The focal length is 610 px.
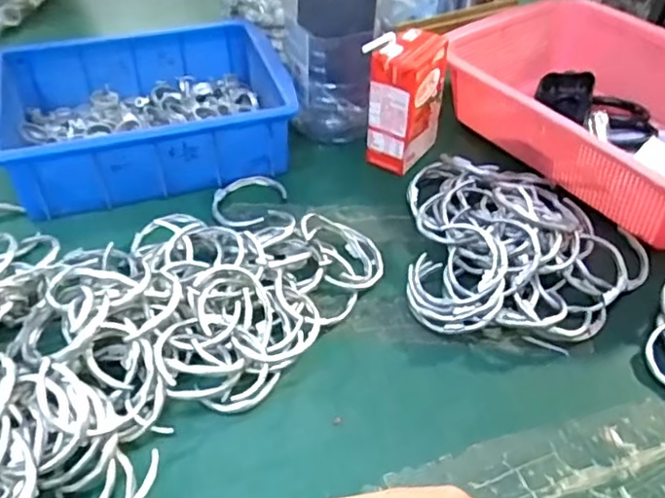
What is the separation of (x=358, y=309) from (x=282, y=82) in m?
0.22

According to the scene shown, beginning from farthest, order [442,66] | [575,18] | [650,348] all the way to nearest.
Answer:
[575,18], [442,66], [650,348]

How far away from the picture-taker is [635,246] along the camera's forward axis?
1.564 ft

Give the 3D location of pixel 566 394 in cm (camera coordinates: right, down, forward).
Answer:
(15.4, 9.6, 40.0)

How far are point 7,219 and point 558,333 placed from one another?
0.44 metres

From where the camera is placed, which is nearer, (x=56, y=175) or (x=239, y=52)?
(x=56, y=175)

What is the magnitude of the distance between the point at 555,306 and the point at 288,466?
216 mm

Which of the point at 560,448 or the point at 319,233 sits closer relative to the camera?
the point at 560,448

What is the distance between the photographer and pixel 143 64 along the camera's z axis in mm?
600

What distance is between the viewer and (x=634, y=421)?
38.4 cm

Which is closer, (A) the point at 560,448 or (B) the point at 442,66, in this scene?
(A) the point at 560,448

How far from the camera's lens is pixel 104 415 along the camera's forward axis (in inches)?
13.59

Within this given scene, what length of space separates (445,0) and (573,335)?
1.506 ft

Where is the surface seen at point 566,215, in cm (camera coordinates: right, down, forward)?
(18.5, -2.7, 48.0)

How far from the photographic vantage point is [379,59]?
493mm

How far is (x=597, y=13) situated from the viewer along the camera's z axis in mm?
597

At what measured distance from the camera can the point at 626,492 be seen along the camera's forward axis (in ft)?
1.15

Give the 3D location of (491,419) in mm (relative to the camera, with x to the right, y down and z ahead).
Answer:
(101, 109, 387)

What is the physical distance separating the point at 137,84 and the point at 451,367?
0.41 meters

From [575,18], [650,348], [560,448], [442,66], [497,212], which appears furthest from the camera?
[575,18]

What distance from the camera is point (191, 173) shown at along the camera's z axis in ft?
1.70

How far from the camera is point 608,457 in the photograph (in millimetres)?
366

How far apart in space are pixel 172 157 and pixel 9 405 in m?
0.24
